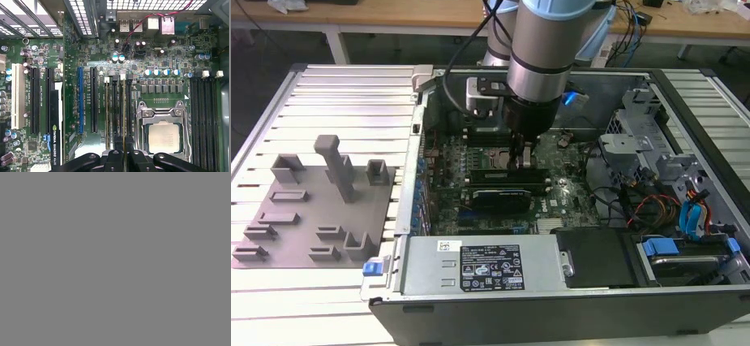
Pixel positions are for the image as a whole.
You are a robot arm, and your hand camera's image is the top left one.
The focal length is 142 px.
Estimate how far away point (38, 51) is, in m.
0.200
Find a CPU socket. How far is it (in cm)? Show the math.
Location: (162, 134)
Edge pixels: (135, 131), (187, 130)
Size in the image = sqrt((187 - 135)^2 + (131 - 130)^2) = 52 px
True size ≈ 7.6 cm
Distance = focal length * true size / size in the image = 142 * 7.6 / 52 = 20.8 cm
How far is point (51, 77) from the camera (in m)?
0.193
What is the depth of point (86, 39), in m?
0.204
